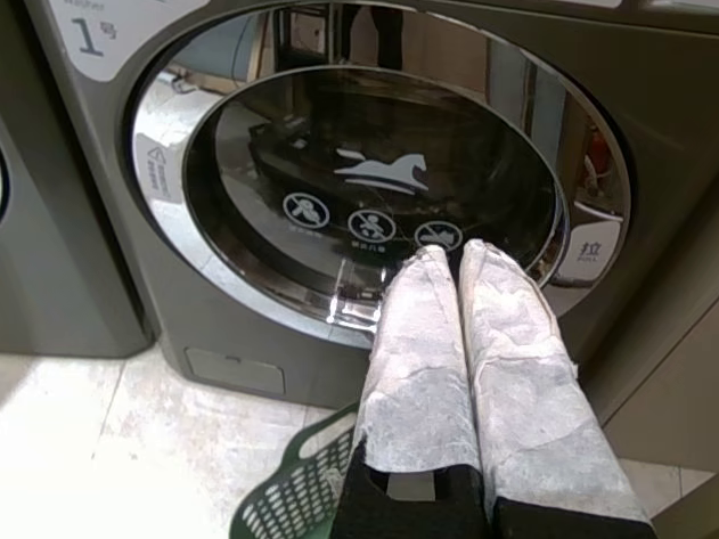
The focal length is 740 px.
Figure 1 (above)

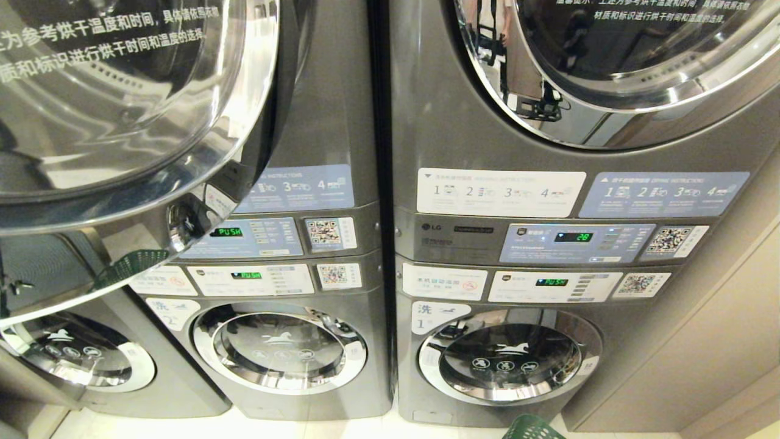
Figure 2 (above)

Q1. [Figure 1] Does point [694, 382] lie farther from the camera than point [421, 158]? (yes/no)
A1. Yes

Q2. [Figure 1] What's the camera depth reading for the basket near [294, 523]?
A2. Approx. 102.0 centimetres

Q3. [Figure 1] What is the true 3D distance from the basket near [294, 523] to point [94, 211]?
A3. Approx. 49.9 centimetres

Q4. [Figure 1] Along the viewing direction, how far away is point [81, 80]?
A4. Approx. 71.4 centimetres

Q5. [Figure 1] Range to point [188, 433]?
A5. Approx. 124.2 centimetres

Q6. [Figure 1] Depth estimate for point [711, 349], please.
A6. Approx. 90.3 centimetres

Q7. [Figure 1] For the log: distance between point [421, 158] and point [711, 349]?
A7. Approx. 46.9 centimetres

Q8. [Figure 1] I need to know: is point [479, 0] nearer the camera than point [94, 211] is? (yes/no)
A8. Yes

